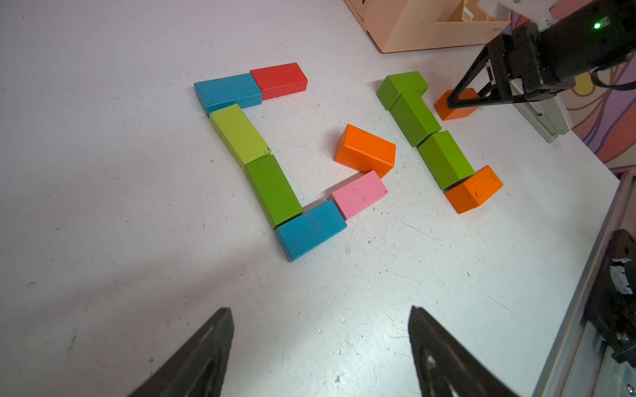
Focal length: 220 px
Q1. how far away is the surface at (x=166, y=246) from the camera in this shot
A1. Approximately 17.2 centimeters

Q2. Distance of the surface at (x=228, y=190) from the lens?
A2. Approximately 20.3 centimeters

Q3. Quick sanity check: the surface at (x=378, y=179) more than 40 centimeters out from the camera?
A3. Nope

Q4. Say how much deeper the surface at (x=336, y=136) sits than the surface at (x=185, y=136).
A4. Approximately 5.4 centimeters

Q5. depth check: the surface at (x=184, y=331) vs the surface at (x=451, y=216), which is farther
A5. The surface at (x=451, y=216)

